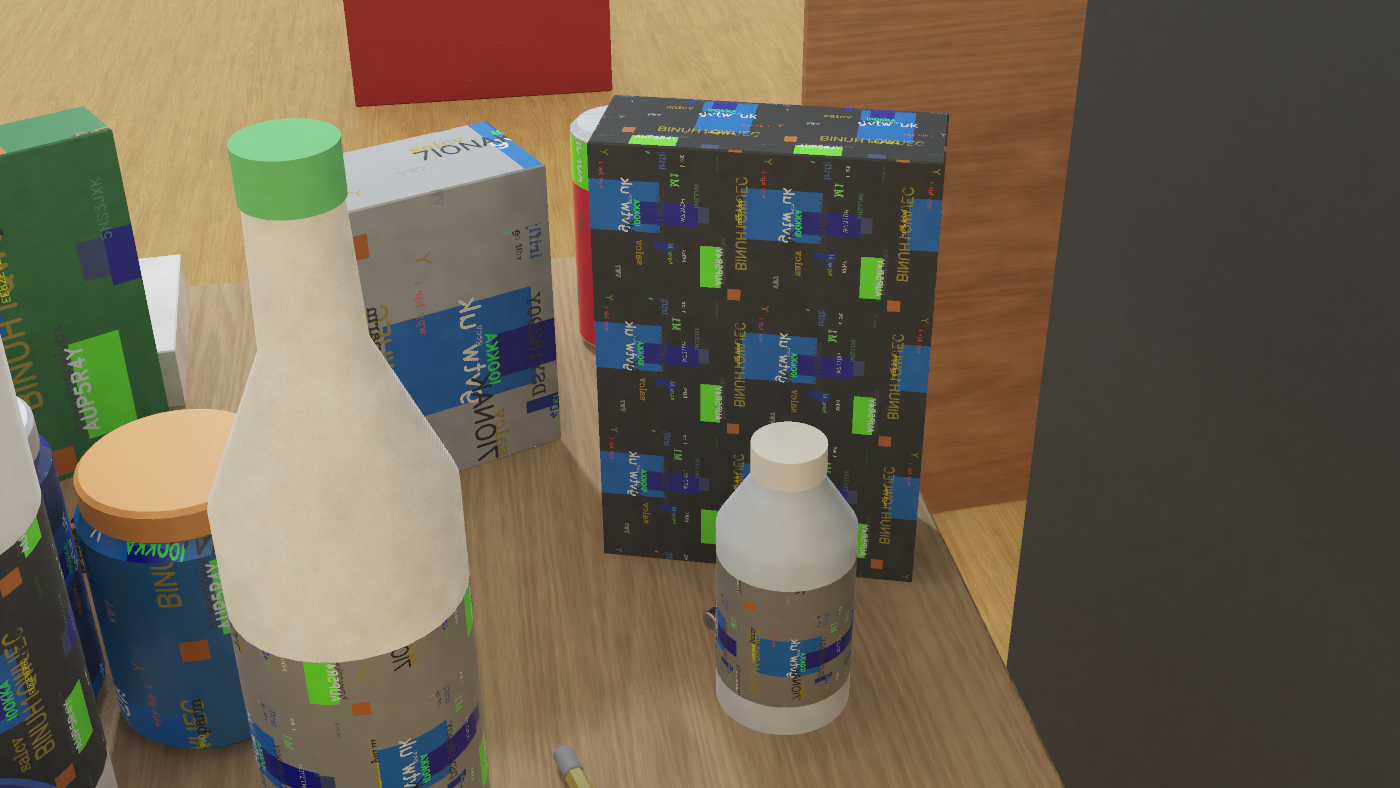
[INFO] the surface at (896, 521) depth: 745 mm
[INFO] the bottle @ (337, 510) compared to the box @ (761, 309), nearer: the bottle
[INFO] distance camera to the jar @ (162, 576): 617 mm
